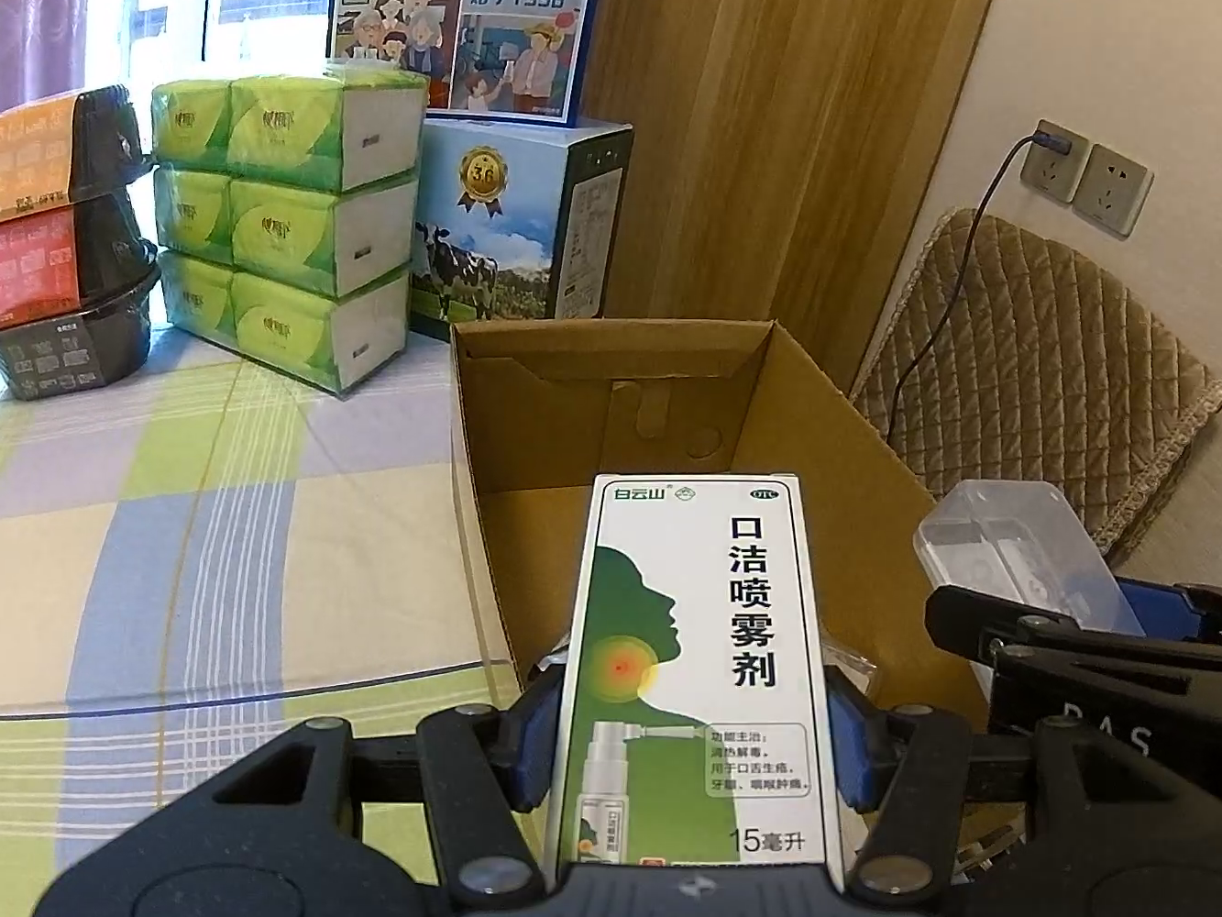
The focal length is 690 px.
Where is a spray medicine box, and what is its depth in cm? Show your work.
Location: (701, 664)
Endpoints: (565, 677), (823, 679)
Apparent size = sqrt((823 - 565)^2 + (679 - 677)^2) = 258 px
Actual size ≈ 5.2 cm
Depth = focal length * actual size / apparent size = 690 * 5.2 / 258 = 13.9 cm
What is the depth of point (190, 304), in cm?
47.9
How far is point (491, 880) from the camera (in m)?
0.059
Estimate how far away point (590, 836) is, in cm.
11.0
